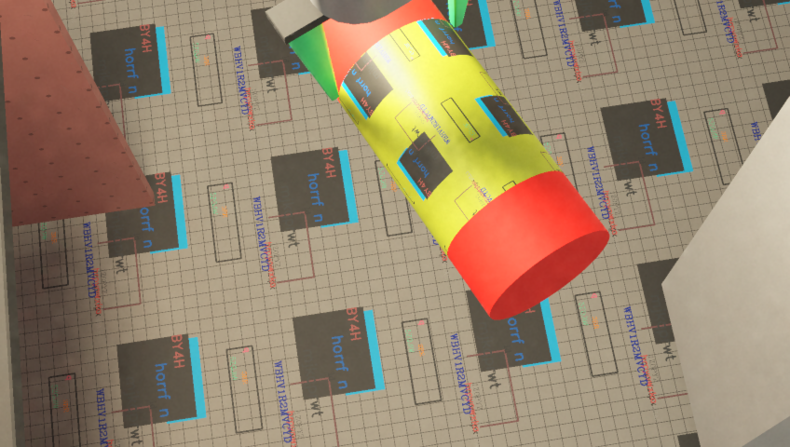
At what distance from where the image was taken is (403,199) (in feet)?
5.956

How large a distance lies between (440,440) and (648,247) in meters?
0.412

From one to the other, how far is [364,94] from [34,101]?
34.86 inches

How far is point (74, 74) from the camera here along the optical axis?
1.408 metres

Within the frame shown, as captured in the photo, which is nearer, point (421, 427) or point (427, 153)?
point (427, 153)

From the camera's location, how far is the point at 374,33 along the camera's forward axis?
66.7cm

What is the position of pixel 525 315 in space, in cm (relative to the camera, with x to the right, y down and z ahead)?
(18.5, 13.0, 175.6)

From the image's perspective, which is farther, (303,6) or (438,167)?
(438,167)

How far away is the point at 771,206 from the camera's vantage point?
1.273 meters

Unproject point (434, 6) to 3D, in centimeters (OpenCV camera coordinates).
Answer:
(2.2, -12.1, 69.1)

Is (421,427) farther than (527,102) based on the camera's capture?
No

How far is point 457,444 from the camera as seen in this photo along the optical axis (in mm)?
1696

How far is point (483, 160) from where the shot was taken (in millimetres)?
634

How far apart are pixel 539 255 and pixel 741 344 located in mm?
902

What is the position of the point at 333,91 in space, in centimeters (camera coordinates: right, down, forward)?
(-3.3, -7.2, 67.5)

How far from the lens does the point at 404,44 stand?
0.662 metres

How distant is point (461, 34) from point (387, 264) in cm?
38.7

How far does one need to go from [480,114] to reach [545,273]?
8.9 cm

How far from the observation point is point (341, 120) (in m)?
1.858

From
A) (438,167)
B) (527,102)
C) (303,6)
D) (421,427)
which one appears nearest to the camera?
(303,6)

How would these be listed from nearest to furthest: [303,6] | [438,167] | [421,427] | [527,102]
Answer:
[303,6], [438,167], [421,427], [527,102]

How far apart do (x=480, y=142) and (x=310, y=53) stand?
0.098 m

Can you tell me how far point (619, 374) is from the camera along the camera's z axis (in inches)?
67.98
